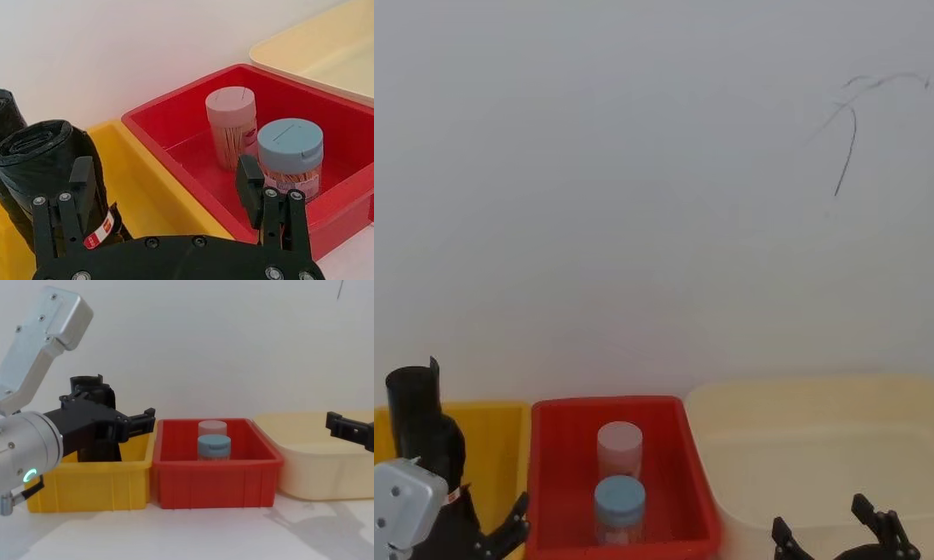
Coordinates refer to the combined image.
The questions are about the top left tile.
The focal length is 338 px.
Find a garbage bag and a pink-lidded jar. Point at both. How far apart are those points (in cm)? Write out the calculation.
Garbage bag: at (38, 155), depth ≈ 17.4 cm
Pink-lidded jar: at (232, 126), depth ≈ 33.0 cm
Offset in the image plane ≈ 13.4 cm
Depth offset = 33.0 − 17.4 = 15.6 cm
Straight-line distance = √(offset in the image plane² + depth offset²) = √(13.4² + 15.6²) = 20.6 cm
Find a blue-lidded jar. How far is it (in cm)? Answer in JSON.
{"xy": [290, 155], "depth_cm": 24.8}
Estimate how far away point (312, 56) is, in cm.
50.4
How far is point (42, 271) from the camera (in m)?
0.102
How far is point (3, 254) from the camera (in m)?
0.339
